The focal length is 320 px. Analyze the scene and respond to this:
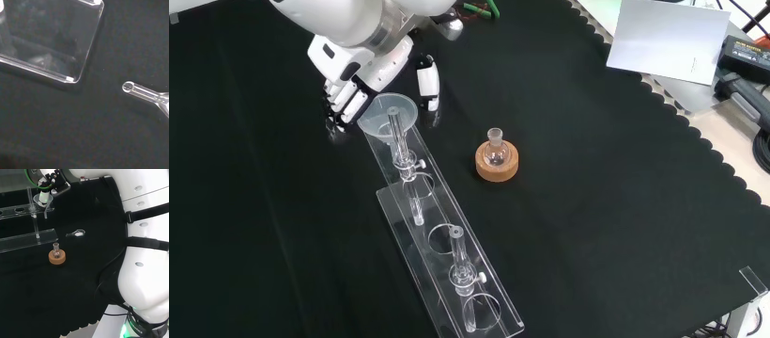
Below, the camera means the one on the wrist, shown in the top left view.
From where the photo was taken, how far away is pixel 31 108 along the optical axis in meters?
0.30

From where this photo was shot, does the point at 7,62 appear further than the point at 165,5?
No

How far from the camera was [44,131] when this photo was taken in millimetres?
302

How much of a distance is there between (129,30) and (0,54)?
0.441 feet

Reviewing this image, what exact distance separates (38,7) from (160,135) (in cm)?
17.9

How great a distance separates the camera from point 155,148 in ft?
1.02

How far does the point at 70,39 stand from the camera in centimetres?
32.4

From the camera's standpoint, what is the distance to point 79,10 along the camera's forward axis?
0.33 metres

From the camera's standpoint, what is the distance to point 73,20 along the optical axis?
1.081 feet

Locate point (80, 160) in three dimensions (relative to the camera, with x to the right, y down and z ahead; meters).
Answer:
(-0.003, 0.070, 0.300)

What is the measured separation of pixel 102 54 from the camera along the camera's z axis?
1.071ft

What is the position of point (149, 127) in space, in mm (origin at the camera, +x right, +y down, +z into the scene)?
(65, 43, 316)

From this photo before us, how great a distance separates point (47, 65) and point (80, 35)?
0.154ft

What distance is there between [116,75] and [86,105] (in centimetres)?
4.4

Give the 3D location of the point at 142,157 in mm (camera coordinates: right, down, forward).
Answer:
(56, 70, 309)

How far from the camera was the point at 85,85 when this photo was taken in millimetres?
317

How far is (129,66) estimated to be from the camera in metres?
0.33

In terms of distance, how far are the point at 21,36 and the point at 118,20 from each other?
0.10 metres

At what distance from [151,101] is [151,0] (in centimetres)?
11.6

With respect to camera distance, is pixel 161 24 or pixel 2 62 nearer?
pixel 2 62

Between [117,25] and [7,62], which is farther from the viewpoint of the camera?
[117,25]
